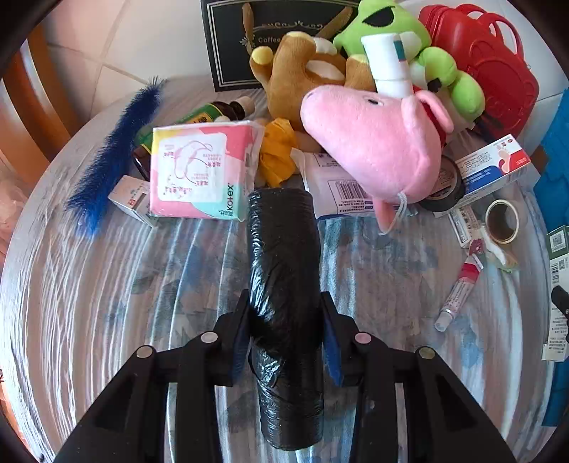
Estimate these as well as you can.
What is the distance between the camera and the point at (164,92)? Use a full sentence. The depth of the point at (164,92) is 320 millimeters.
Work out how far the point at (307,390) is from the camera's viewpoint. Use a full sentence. The distance between the lens and the point at (307,390) is 81 millimeters.
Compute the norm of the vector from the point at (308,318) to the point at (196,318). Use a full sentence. The point at (196,318) lies at a distance from the point at (308,318) of about 89 millimeters.
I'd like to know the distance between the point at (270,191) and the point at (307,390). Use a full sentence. The distance from the point at (270,191) to the point at (307,390) is 100 millimeters.
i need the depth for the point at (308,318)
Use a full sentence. The point at (308,318) sits 93 millimeters from the camera.
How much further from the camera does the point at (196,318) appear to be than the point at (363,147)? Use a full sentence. Relative to the point at (363,147), the point at (196,318) is further back by 21 millimeters.
